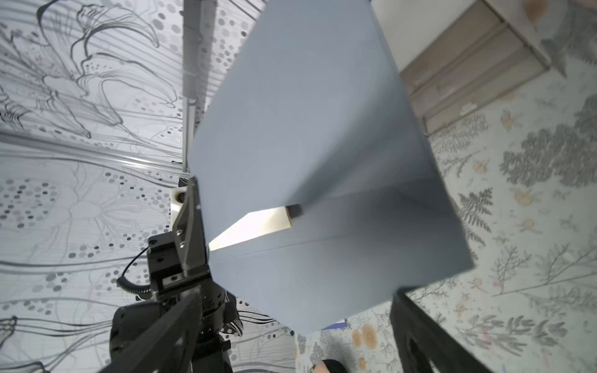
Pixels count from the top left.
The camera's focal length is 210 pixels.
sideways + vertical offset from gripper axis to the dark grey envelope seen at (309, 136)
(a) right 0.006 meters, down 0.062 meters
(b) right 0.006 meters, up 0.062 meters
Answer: (b)
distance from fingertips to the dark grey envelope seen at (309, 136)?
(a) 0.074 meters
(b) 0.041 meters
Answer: (a)
